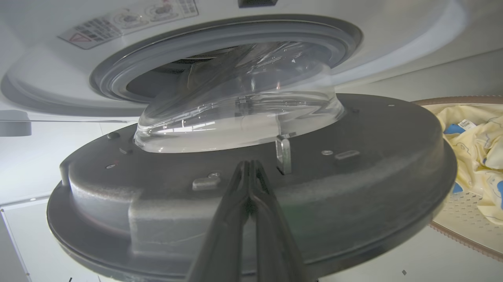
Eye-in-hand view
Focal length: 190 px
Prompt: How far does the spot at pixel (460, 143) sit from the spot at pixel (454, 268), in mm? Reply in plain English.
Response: The distance separating the spot at pixel (454, 268) and the spot at pixel (460, 143) is roughly 327 mm.

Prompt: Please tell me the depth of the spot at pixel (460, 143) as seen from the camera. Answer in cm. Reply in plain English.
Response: The camera is separated from the spot at pixel (460, 143) by 32.4 cm.

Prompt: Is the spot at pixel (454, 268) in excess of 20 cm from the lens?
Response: Yes

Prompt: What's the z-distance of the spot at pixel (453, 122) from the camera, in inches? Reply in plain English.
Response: From the lens, the spot at pixel (453, 122) is about 13.9 in away.

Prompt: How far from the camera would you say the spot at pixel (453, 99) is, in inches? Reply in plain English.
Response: Along the camera's viewing axis, the spot at pixel (453, 99) is 11.7 in out.

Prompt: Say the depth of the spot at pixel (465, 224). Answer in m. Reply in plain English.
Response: The estimated depth of the spot at pixel (465, 224) from the camera is 0.322 m.

